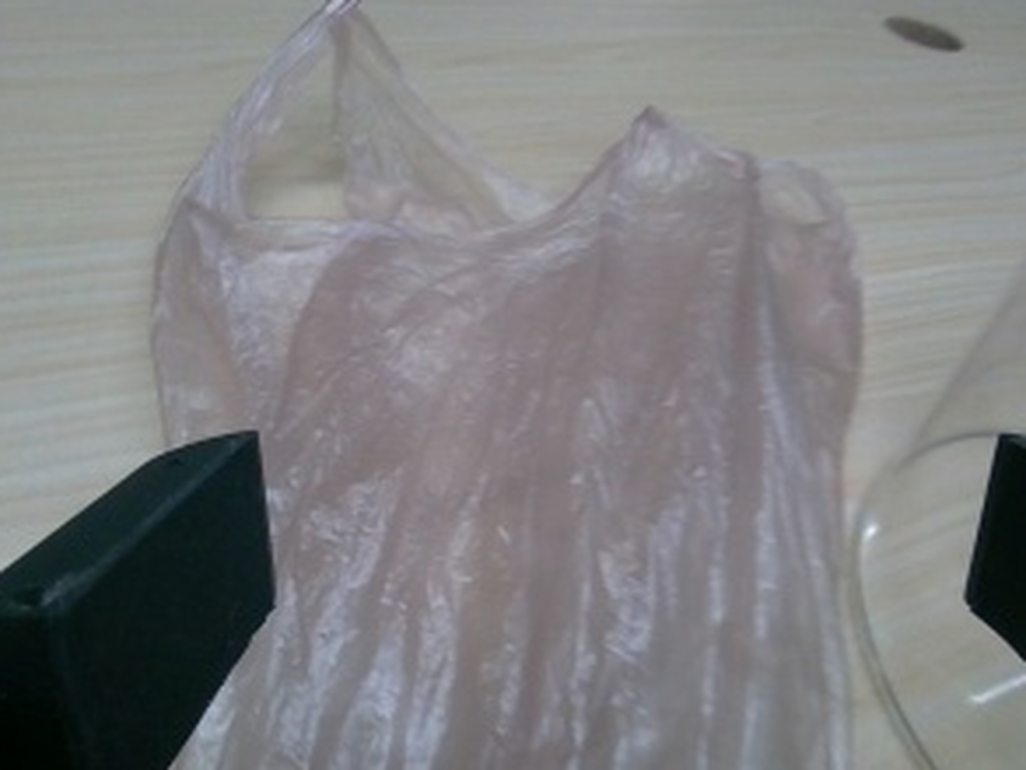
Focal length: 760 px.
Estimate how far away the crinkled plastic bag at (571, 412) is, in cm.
20.1
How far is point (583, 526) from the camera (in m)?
0.178
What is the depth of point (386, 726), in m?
0.141
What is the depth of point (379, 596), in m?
0.158
